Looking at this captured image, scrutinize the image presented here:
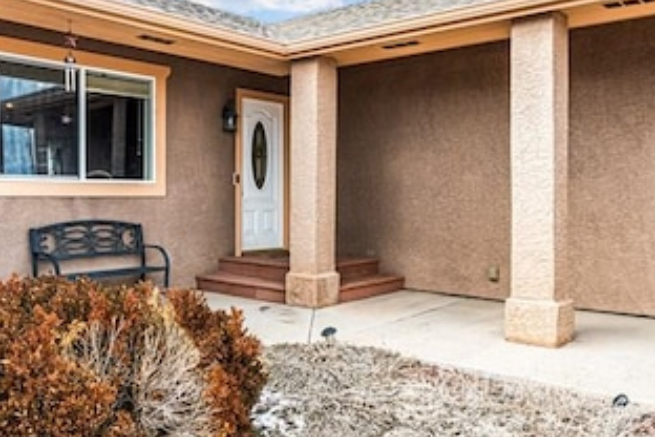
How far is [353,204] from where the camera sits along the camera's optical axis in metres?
9.90

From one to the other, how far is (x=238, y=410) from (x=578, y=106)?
5955mm

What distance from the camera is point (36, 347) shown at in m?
2.87

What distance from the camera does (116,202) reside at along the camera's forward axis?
7.93m

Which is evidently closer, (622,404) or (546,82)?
(622,404)

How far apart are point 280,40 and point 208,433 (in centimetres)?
594

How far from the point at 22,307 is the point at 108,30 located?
164 inches

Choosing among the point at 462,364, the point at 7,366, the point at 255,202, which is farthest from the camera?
the point at 255,202

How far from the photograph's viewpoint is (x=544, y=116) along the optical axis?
6262 mm

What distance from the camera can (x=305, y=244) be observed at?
317 inches

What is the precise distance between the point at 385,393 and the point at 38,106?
4.87 meters

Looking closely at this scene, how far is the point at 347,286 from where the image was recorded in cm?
854

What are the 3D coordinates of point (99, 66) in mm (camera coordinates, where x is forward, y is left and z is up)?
(7631, 2576, 1721)

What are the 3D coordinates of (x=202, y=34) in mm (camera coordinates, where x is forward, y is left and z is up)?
(6964, 1286, 1888)

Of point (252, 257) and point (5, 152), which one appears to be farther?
point (252, 257)

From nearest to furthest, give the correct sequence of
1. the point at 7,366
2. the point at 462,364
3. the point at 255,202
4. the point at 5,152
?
the point at 7,366, the point at 462,364, the point at 5,152, the point at 255,202

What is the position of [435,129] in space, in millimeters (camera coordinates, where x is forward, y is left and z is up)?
(8921, -1368, 1154)

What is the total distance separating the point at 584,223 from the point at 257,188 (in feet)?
13.9

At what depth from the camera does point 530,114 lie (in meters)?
6.35

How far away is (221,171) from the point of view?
9.10 metres

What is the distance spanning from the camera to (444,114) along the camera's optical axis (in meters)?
8.85

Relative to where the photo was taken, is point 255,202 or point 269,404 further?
point 255,202

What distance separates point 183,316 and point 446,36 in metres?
4.58
